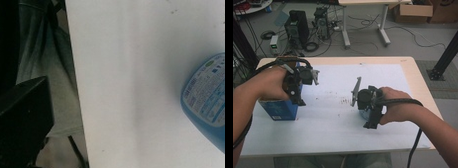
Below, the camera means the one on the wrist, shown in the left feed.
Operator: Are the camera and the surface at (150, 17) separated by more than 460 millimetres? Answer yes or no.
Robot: No.
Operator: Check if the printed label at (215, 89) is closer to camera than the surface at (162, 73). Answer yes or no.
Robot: Yes.
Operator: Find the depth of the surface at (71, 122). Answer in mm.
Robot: 383
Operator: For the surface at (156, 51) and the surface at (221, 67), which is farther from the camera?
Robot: surface at (156, 51)
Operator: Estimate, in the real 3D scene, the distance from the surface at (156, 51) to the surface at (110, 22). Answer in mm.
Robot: 64
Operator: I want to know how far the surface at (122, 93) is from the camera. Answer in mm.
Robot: 264
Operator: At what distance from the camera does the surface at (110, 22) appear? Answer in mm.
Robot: 248
